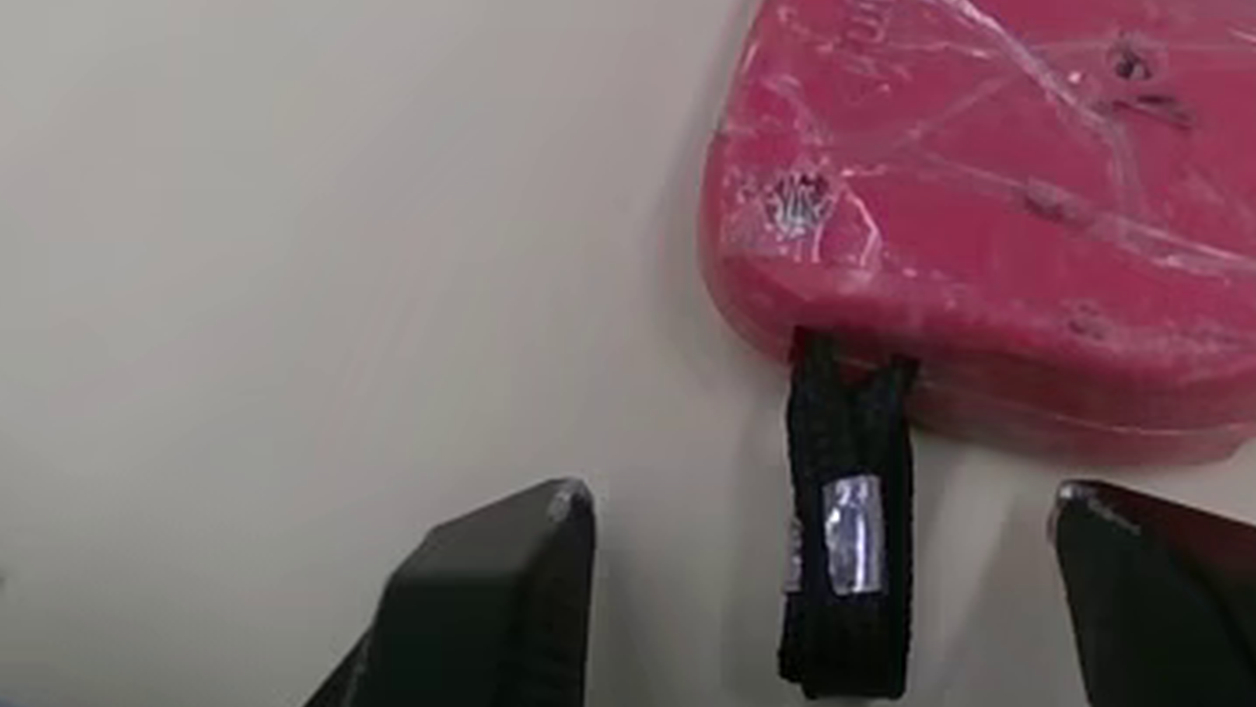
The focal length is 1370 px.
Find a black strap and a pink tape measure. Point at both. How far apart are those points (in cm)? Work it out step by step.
Black strap: pixel (841, 516), depth ~ 9.8 cm
Pink tape measure: pixel (1093, 96), depth ~ 10.6 cm
Difference in the image plane ~ 3.8 cm
Depth difference = 10.6 - 9.8 = 0.8 cm
Distance = sqrt(difference in the image plane**2 + depth difference**2) = sqrt(3.8**2 + 0.8**2) = 3.9 cm
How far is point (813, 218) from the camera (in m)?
0.102
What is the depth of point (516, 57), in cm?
12.3
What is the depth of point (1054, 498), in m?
0.107
